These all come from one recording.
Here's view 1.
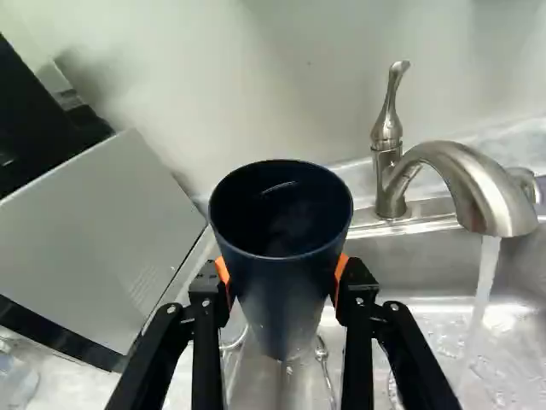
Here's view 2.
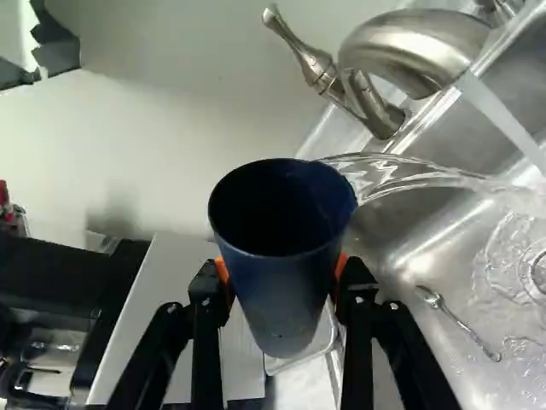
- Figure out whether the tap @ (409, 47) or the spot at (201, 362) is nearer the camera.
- Of the spot at (201, 362) and the tap @ (409, 47), the camera is closer to the spot at (201, 362).
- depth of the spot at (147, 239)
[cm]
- The camera sees the spot at (147, 239) at a depth of 63.9 centimetres.
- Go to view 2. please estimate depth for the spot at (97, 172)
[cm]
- The image puts the spot at (97, 172) at a depth of 47.4 centimetres.
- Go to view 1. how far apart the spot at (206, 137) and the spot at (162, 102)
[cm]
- From the spot at (206, 137) to the spot at (162, 102) it is 11.6 centimetres.
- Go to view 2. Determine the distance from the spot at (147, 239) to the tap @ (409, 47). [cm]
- The tap @ (409, 47) lies at a distance from the spot at (147, 239) of about 73.9 centimetres.
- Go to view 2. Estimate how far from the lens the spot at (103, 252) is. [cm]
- The depth of the spot at (103, 252) is 46.6 centimetres.
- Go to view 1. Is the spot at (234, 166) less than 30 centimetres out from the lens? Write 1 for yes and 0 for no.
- 0
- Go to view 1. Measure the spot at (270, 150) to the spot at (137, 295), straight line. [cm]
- The direct distance between the spot at (270, 150) and the spot at (137, 295) works out to 41.1 centimetres.
